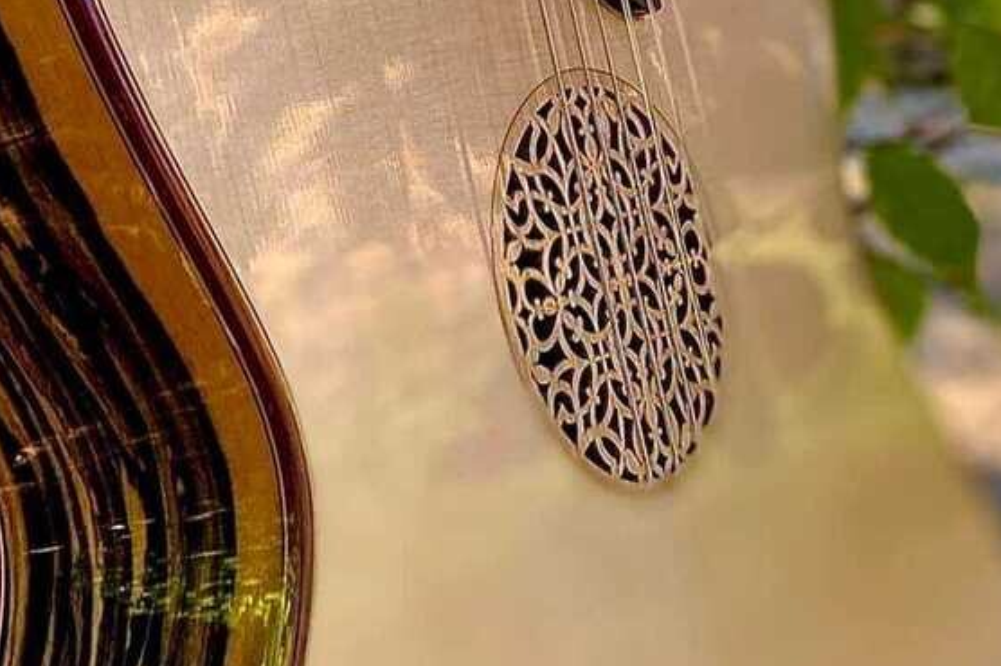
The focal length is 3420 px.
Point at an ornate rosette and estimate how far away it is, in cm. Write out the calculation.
Location: (609, 279)
Edges: (571, 74), (647, 479)
Size in pixels = sqrt((647 - 571)**2 + (479 - 74)**2) = 412 px
Physical size ~ 9.5 cm
Depth = focal length * physical size / size in pixels = 3420 * 9.5 / 412 = 78.9 cm
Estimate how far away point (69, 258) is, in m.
0.68
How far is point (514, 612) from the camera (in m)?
0.73
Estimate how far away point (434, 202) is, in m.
0.73
